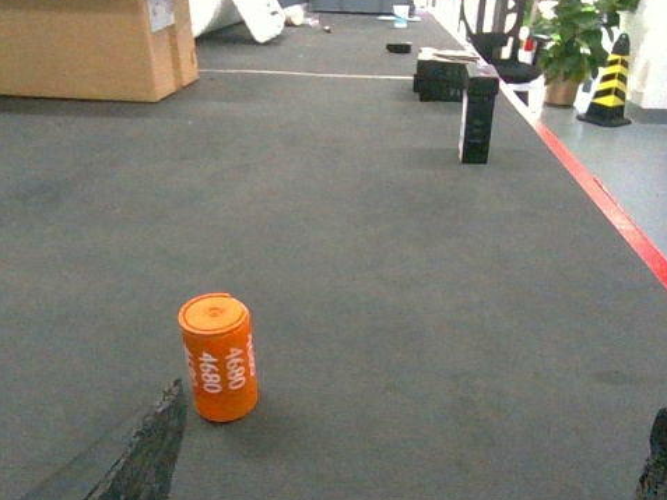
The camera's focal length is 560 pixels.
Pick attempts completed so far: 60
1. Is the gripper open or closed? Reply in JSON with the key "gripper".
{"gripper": "open"}
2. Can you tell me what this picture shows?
An orange cylinder marked 4680 stands on a dark grey surface between the dark tips of a gripper, with a cardboard box, black boxes, a potted plant and a black and yellow cone farther back.
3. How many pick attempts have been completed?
So far, 60 pick attempts have been completed.
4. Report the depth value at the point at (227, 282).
55.7 centimetres.
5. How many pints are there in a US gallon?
8 pints
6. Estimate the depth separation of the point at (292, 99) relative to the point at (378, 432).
86.8 centimetres.
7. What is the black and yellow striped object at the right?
A safety cone
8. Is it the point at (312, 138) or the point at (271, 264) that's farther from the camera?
The point at (312, 138).
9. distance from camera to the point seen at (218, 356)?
35.9 centimetres.
